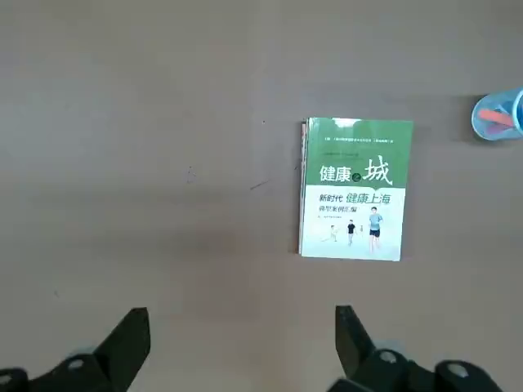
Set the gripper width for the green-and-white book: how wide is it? roughly 7.1 in
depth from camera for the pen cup Looks like 21.0 in.
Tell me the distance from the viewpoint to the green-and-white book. About 21.3 in.
